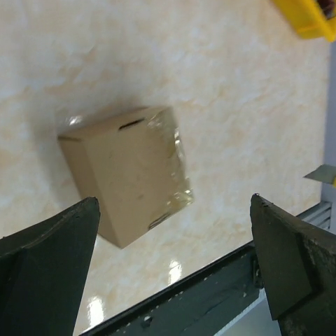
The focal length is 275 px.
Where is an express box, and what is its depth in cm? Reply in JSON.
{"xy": [127, 175], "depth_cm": 25.5}
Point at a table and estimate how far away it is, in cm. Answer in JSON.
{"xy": [238, 91], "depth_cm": 44.8}
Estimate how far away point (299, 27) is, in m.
0.524
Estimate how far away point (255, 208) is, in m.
0.140
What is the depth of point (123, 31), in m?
0.300
